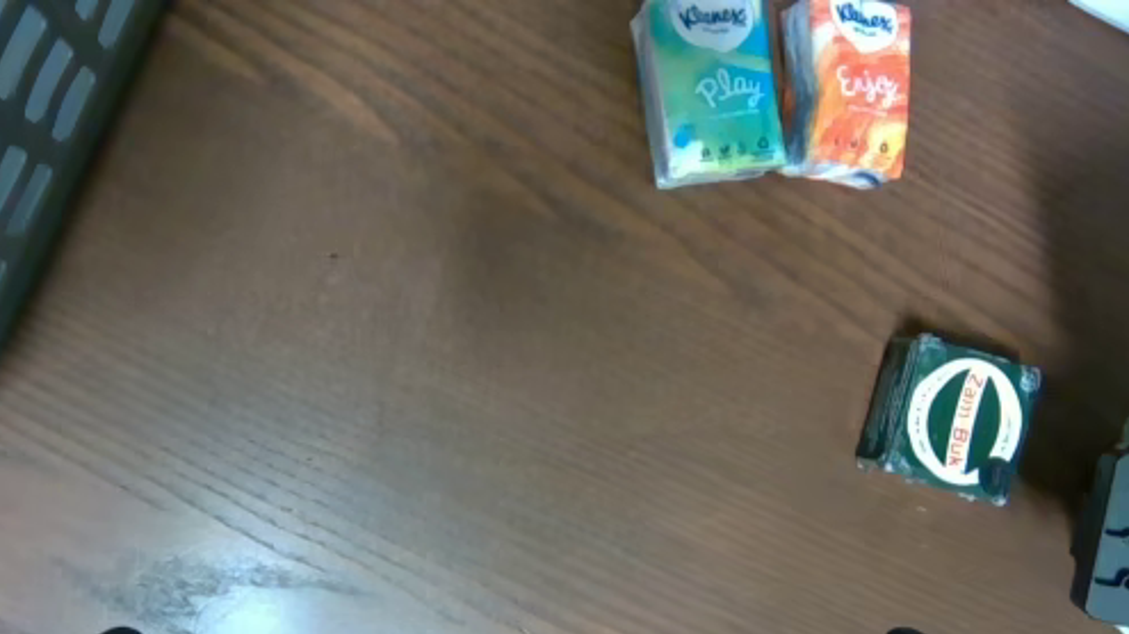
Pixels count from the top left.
Question: Which way does the dark green packet at (943, 436) travel if it's shoved outward, away from the photo's middle, left or right? Answer in JSON.
Answer: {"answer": "right"}

Question: In standard image coordinates, where y grows downward, which of the printed packet at (847, 35) or the dark green packet at (943, 436) has the smaller y value? Answer in JSON.
Answer: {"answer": "the printed packet"}

Question: If you covered the half of the photo that does show the dark green packet at (943, 436), which half would stay visible, left or right? Answer in JSON.
Answer: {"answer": "left"}

